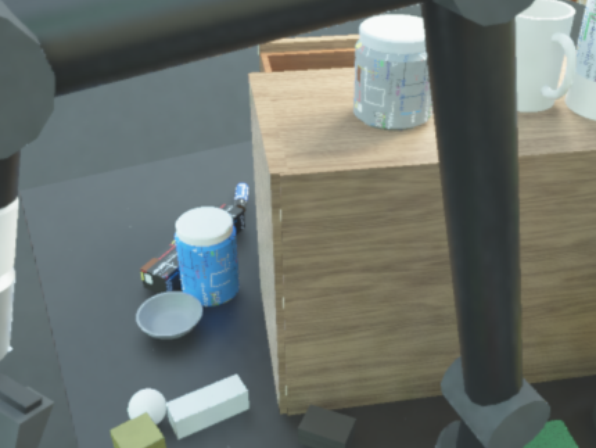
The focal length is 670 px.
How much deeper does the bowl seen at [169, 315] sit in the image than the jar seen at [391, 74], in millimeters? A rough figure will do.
302mm more distance.
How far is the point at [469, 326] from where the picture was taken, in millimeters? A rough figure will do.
Roughly 568mm.
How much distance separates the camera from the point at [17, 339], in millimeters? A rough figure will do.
The point at [17, 339] sits about 1876mm away.
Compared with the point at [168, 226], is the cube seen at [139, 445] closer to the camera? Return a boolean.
True
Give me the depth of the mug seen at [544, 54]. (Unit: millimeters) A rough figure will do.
681mm or so.
